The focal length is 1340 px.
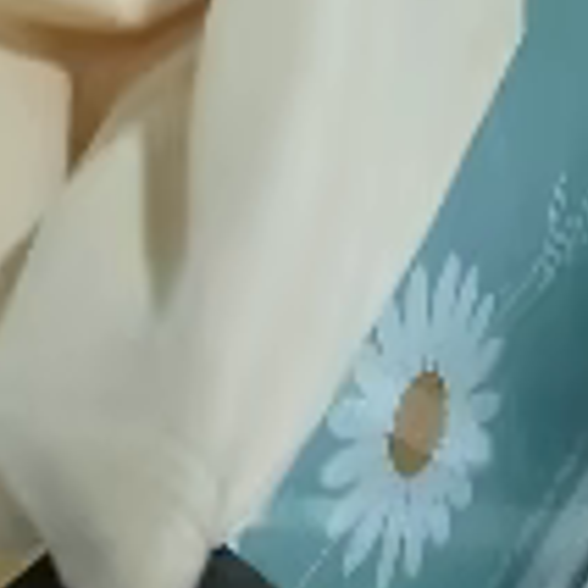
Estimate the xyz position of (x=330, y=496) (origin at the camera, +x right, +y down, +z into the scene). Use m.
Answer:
(0.012, 0.069, 0.451)

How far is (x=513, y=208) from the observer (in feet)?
1.699

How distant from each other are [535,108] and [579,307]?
0.353ft

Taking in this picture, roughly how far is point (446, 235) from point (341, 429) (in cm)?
8.3

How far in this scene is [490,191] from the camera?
1.646 feet

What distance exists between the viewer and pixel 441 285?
1.589ft

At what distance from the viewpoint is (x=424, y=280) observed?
0.474 m

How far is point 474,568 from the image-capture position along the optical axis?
55.1cm

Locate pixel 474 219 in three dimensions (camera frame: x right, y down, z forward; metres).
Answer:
(0.065, -0.027, 0.494)

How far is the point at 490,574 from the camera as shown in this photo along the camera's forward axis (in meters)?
0.567

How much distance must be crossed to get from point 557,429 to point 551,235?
0.094m

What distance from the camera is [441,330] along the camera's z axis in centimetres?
49.1

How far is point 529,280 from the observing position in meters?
0.542

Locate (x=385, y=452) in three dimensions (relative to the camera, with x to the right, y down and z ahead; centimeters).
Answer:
(3.2, 5.6, 47.6)

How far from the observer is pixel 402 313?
0.467 m

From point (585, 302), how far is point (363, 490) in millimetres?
171
